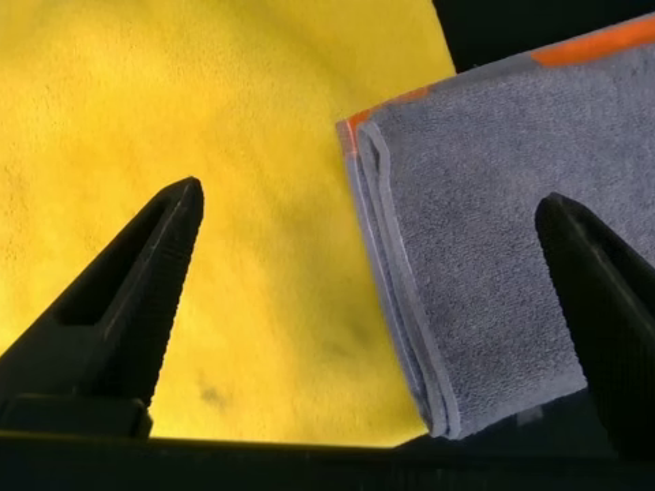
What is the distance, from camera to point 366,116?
198mm

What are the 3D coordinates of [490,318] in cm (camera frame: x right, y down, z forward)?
(8.0, 3.6, 21.6)

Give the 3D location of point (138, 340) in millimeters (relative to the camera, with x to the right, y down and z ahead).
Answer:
(-36, 18, 83)

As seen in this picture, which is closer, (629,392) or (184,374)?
(629,392)

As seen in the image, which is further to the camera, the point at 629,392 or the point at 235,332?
the point at 235,332

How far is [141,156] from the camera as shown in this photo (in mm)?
204

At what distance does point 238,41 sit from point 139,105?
0.054 m

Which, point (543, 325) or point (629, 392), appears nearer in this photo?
point (629, 392)

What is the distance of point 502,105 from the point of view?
20.5 cm

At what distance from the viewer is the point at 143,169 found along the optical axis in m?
0.205

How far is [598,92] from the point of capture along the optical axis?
212 mm

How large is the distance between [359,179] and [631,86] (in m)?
0.143

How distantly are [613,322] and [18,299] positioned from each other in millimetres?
231

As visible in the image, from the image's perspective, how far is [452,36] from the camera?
217 millimetres

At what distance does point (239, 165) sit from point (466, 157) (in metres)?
0.107

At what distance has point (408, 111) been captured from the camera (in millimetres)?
197

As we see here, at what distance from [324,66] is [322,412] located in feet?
0.556

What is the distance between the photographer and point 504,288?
218 mm

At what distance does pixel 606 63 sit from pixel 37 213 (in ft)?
0.915

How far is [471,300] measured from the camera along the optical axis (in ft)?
0.699

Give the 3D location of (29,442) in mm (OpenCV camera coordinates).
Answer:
(-35, 23, 51)
